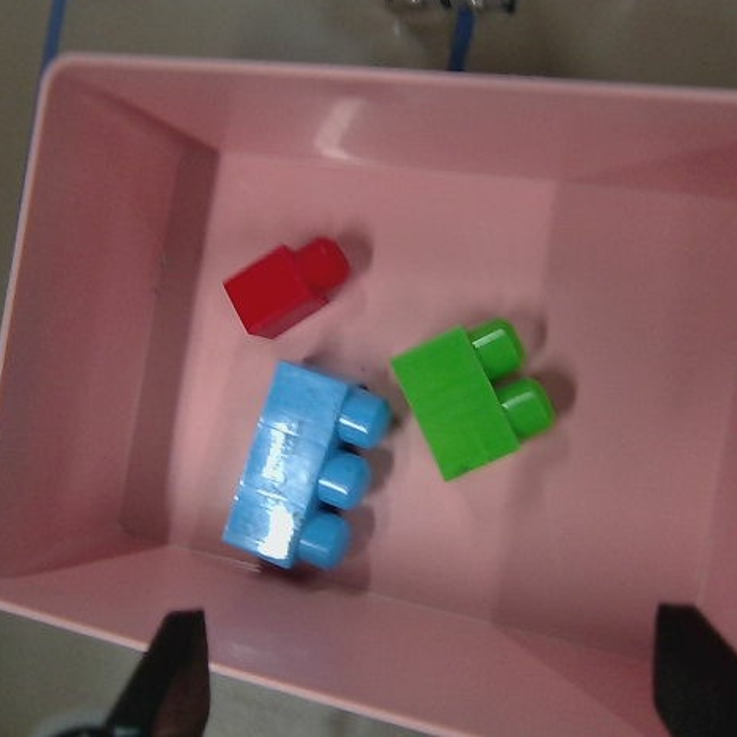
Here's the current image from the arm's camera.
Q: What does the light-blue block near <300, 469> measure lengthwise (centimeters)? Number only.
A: 9.5
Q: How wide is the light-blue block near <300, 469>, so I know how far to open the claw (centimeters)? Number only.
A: 5.8
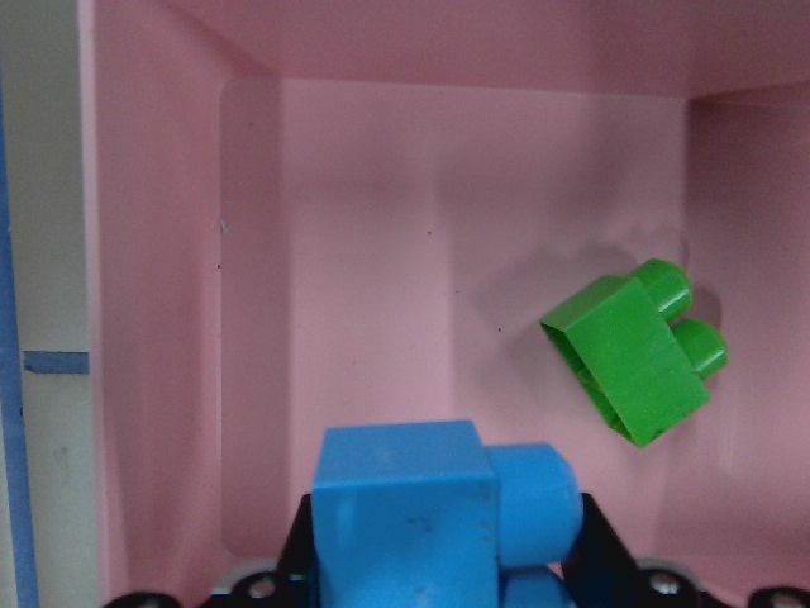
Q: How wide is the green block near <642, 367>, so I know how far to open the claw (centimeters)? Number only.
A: 5.5
